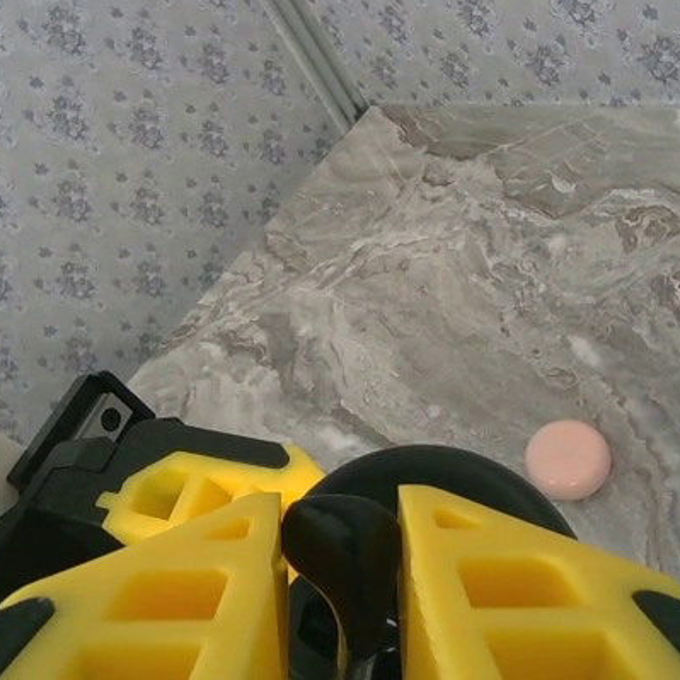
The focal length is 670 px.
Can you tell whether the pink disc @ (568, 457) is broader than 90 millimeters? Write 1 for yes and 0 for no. 0
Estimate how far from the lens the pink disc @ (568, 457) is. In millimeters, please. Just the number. 392
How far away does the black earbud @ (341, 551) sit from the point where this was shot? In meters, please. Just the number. 0.082
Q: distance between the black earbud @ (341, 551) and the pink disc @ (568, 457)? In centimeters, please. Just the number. 34.7
